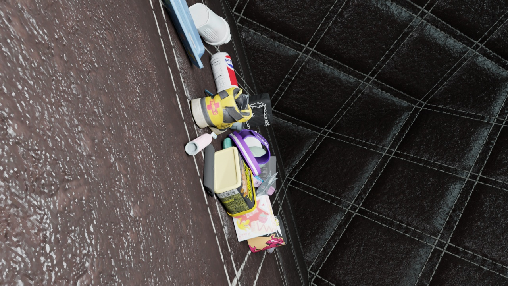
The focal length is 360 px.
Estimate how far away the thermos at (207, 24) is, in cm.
113.3
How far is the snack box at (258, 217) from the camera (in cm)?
91.7
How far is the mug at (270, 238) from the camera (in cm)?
103.0
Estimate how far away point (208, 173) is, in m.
0.782
